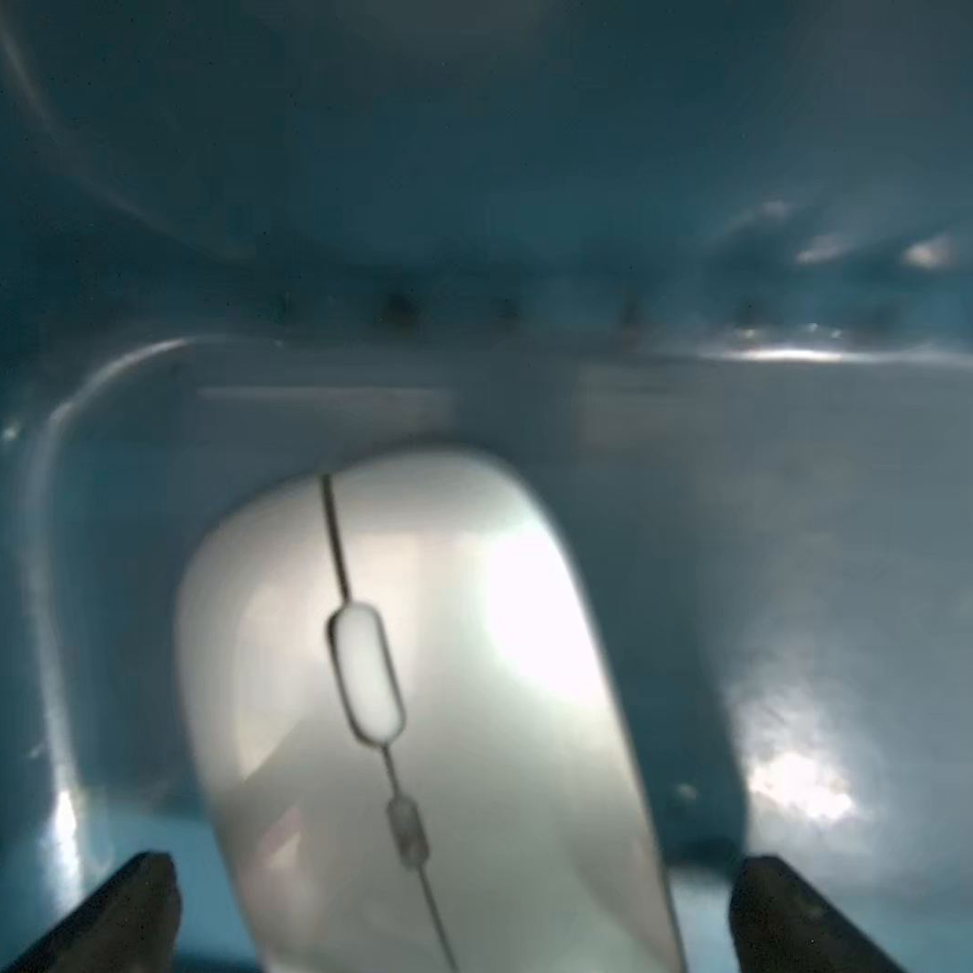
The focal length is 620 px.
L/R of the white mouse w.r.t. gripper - Left
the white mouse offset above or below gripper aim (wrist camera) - Up: 3.6 cm
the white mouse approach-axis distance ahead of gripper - 0.8 cm
